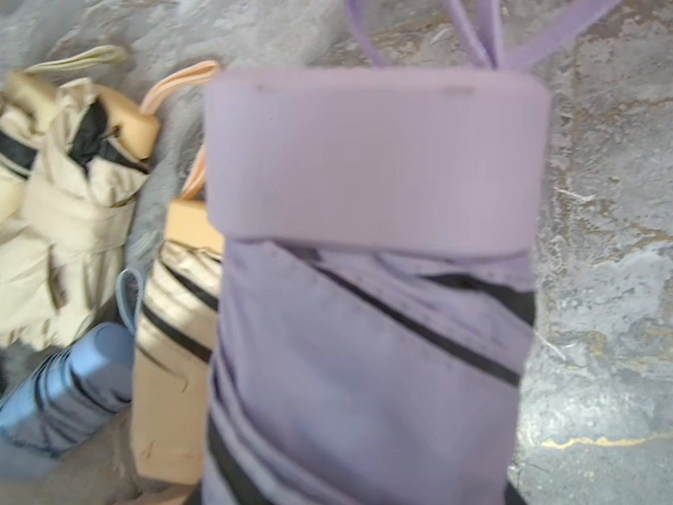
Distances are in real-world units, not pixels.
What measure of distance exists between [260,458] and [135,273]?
0.27m

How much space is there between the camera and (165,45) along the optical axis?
26.9 centimetres

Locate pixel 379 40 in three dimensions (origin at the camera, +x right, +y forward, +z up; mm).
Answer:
(23, 213, 107)

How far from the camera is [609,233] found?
183 millimetres

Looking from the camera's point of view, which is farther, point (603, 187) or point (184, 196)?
point (184, 196)

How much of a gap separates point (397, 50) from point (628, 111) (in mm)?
114

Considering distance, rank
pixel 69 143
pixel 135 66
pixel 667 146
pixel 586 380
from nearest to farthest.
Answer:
1. pixel 667 146
2. pixel 586 380
3. pixel 69 143
4. pixel 135 66

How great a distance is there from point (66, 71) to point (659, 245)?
39.1cm

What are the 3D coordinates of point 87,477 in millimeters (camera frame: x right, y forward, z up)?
(-204, 356, -172)

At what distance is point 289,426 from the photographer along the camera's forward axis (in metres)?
0.06

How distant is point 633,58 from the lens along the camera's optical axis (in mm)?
170

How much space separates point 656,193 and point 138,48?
31.6 cm

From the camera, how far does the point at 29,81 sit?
0.27 m

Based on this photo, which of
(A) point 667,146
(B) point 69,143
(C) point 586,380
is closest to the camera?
(A) point 667,146

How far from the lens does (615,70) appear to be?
173mm

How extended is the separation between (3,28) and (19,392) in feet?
0.86

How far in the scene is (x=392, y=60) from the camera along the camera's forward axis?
0.21m

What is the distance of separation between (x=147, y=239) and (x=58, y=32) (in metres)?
0.16

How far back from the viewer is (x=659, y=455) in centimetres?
18.7

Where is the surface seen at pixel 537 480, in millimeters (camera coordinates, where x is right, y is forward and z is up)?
(104, 210, -109)

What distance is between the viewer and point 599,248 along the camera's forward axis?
7.30 inches

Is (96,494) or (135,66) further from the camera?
(96,494)

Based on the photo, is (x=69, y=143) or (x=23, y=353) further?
(x=23, y=353)
